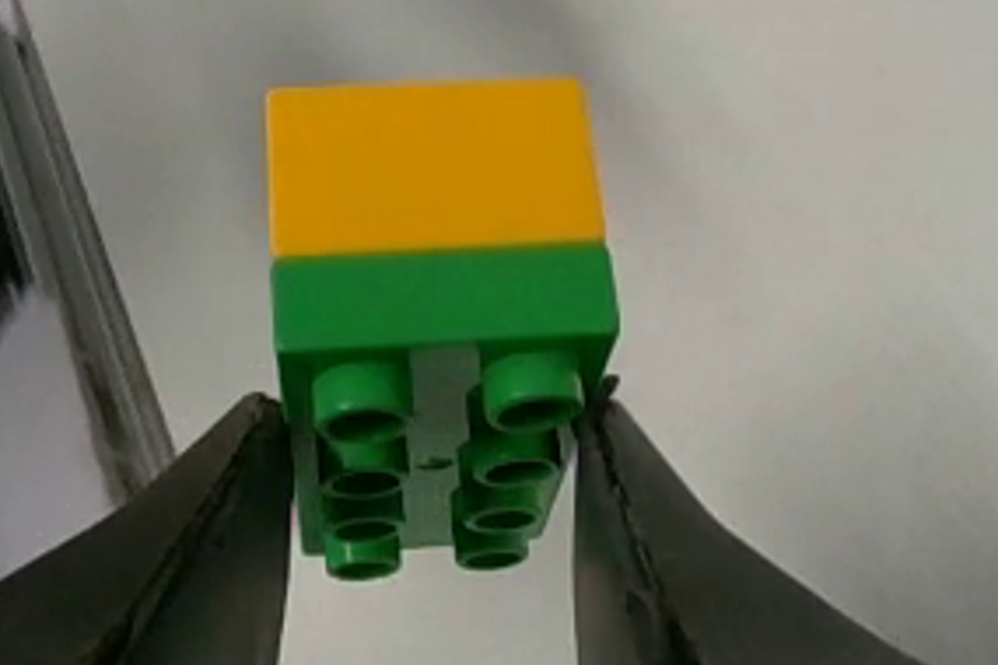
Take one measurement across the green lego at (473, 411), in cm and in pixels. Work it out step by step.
Real size ≈ 2.9 cm
Opposite edges: (290, 421), (584, 406)
Apparent size = sqrt((584 - 290)^2 + (421 - 406)^2) = 294 px
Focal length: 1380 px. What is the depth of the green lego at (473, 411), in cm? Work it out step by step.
Depth = focal length * real size / apparent size = 1380 * 2.9 / 294 = 13.6 cm
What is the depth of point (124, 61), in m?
0.56
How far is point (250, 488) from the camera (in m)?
0.12
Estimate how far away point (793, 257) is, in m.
0.32
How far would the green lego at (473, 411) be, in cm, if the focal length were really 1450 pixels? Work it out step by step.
Depth = focal length * real size / apparent size = 1450 * 2.9 / 294 = 14.3 cm
